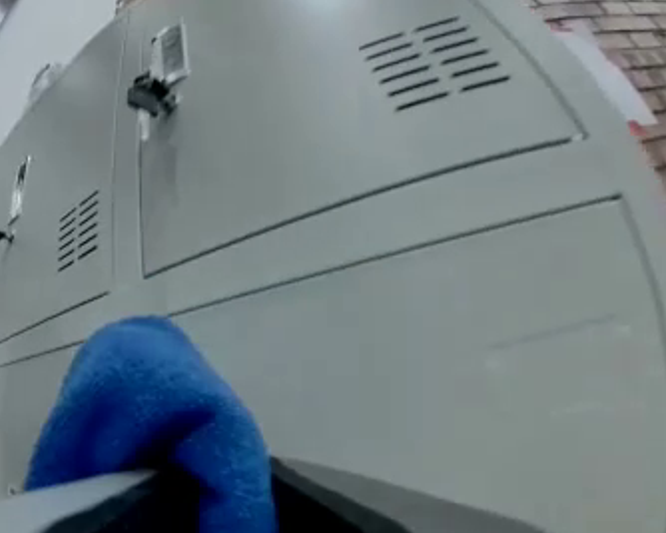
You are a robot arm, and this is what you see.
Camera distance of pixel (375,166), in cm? 15 cm
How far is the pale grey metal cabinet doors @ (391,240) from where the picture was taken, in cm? 14 cm
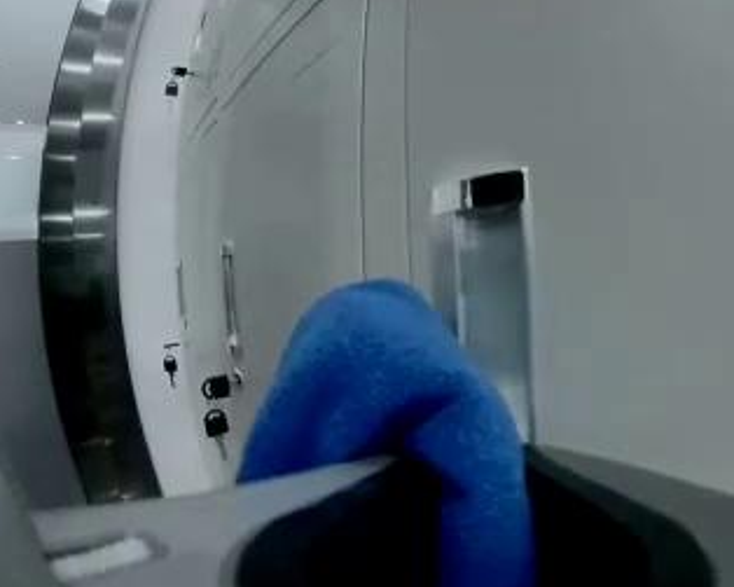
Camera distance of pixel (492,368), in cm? 12 cm
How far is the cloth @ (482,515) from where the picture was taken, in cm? 8 cm
